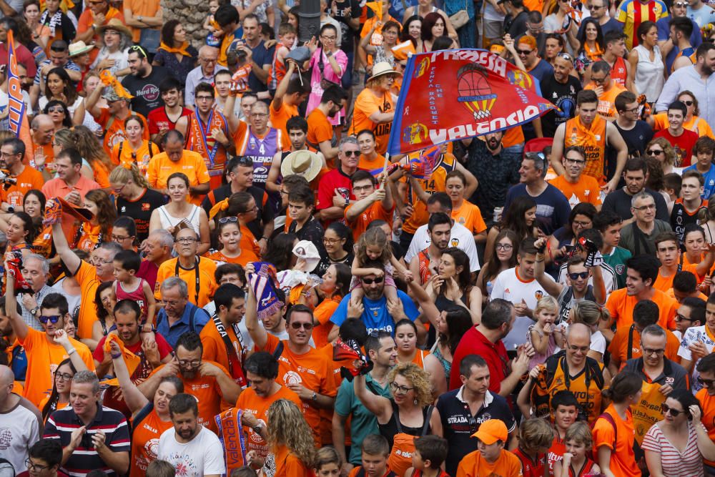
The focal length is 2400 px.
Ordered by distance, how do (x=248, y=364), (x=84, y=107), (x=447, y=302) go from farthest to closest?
(x=84, y=107) > (x=447, y=302) > (x=248, y=364)

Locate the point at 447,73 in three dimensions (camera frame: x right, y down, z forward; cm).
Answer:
(81, -148, 2148)

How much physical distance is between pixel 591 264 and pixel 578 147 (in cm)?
440

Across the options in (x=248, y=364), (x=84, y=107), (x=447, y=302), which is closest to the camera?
(x=248, y=364)

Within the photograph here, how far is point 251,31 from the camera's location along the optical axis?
2991 cm

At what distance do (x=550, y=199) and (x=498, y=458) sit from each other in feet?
23.8

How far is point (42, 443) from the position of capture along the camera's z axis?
50.5ft

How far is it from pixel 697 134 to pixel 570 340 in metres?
9.10

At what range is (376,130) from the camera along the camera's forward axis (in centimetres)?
2595

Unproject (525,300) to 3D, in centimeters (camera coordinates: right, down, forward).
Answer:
(139, 51, 1978)

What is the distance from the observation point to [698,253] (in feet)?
67.6

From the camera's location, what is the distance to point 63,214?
22.2m

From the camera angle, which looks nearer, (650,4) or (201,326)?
(201,326)

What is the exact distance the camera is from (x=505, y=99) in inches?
854

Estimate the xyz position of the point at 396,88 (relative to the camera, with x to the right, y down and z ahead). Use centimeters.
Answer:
(44, -171, 2739)

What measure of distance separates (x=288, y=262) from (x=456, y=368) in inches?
137

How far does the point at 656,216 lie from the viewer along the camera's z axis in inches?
889

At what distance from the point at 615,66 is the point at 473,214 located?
6.39 meters

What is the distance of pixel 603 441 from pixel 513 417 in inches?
44.6

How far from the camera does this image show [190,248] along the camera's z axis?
65.1 feet

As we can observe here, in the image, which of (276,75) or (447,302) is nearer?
(447,302)

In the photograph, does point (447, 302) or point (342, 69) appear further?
point (342, 69)

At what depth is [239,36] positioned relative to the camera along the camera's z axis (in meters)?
31.4
